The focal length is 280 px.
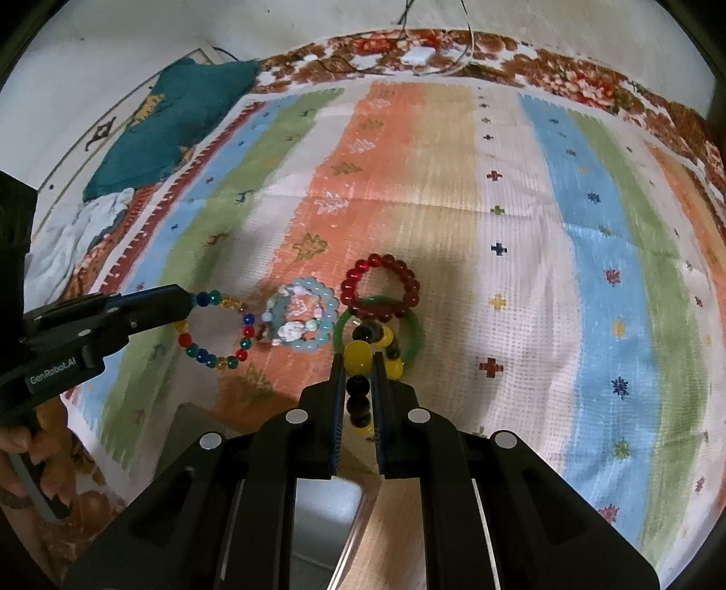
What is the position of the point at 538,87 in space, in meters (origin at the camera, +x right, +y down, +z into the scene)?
(0.423, -0.503, 0.424)

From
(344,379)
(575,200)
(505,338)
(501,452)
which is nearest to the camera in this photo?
(501,452)

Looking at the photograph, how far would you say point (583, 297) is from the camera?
20.4cm

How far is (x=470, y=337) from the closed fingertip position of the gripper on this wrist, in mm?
125

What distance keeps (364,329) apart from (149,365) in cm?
29.0

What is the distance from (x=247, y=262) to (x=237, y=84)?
0.733m

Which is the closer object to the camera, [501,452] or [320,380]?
[501,452]

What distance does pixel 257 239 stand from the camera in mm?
315

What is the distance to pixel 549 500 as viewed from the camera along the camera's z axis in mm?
42

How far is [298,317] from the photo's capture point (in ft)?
0.829

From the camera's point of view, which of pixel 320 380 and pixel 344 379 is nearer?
pixel 344 379

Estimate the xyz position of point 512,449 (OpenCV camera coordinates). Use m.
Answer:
(0.041, 0.042, 0.060)

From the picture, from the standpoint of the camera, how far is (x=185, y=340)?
0.485 ft

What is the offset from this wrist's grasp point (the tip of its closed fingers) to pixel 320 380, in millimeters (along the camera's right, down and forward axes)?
(-35, 32, 92)

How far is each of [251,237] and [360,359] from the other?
266 millimetres

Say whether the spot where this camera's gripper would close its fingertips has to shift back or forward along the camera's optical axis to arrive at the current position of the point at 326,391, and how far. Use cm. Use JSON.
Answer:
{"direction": "back", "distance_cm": 3.7}

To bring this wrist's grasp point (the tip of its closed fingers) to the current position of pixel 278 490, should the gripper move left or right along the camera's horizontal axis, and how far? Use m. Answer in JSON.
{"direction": "left", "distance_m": 0.020}

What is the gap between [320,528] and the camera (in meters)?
0.115

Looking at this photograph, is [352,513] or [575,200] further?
[575,200]

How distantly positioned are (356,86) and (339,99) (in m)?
0.072

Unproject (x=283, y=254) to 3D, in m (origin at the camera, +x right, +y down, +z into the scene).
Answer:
(-0.086, -0.046, 0.295)

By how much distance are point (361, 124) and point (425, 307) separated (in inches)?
13.95

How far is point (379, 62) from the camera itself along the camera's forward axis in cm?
56.9

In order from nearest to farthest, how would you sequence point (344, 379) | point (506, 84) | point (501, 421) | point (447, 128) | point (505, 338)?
1. point (344, 379)
2. point (501, 421)
3. point (505, 338)
4. point (447, 128)
5. point (506, 84)

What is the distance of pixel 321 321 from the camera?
0.811 ft

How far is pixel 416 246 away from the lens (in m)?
0.270

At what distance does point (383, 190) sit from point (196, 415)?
0.299 meters
